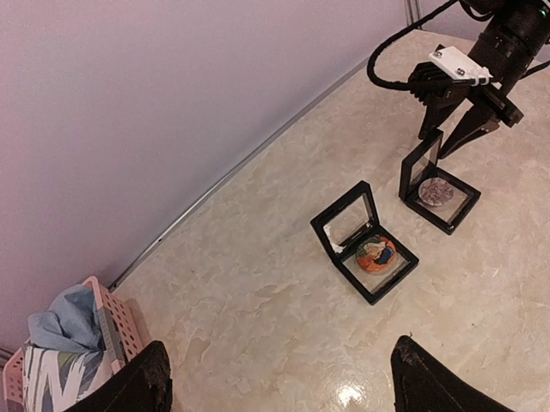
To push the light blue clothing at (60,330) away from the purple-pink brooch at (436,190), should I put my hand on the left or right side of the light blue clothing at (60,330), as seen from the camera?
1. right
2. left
1. right
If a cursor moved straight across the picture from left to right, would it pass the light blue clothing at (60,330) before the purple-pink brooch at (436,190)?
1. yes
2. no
1. yes
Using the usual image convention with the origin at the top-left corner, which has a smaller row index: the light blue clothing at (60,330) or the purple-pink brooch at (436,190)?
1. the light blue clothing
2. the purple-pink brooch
2. the purple-pink brooch
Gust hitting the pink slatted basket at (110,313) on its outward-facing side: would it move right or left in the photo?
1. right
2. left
1. right
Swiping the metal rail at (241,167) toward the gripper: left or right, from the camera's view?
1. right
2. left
1. right
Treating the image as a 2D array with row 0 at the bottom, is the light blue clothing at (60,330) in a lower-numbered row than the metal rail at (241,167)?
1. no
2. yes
2. yes
